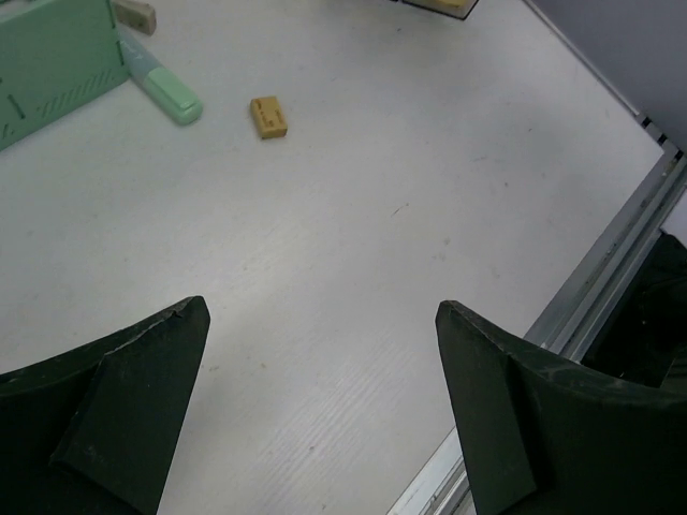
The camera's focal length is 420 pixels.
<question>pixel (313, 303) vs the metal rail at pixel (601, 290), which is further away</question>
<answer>metal rail at pixel (601, 290)</answer>
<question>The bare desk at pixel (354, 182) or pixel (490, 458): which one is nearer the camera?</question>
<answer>pixel (490, 458)</answer>
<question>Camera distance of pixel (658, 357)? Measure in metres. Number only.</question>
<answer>0.392</answer>
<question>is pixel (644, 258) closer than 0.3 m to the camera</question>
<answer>nope</answer>
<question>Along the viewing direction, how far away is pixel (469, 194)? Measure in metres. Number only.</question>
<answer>0.396</answer>
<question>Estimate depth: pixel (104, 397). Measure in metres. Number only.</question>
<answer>0.086</answer>
